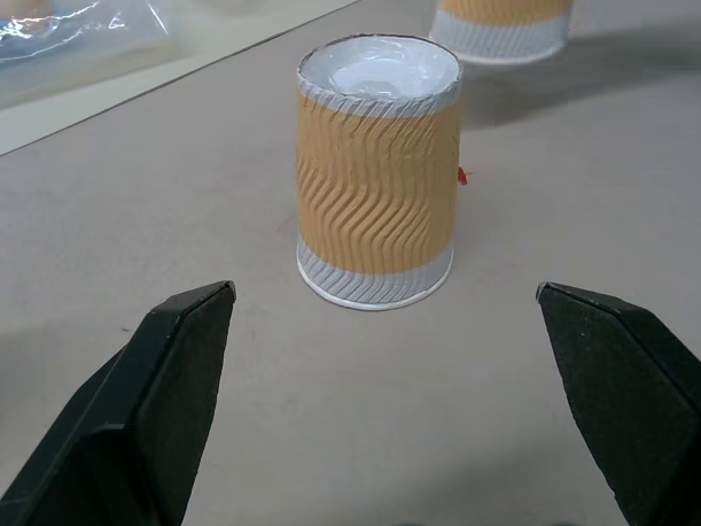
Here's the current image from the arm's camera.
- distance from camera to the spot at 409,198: 16.0 centimetres
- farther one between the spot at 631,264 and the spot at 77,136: the spot at 77,136
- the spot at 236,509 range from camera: 13.4 centimetres
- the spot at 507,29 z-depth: 22.3 centimetres
